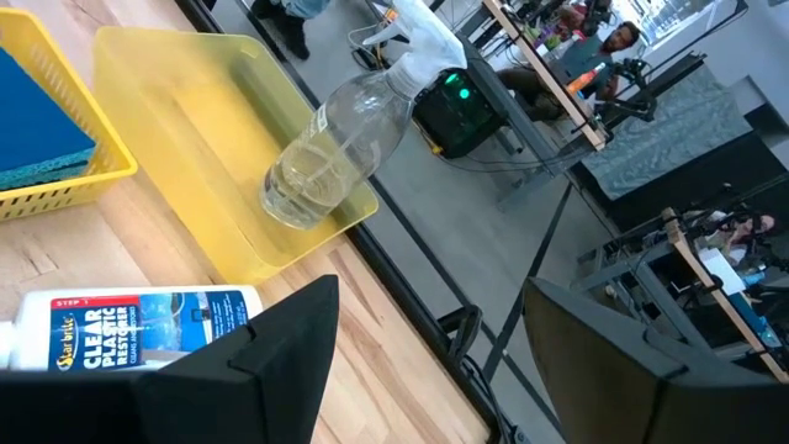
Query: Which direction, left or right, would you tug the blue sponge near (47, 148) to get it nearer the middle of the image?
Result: Right
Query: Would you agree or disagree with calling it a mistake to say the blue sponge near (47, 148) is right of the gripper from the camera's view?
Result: Agree
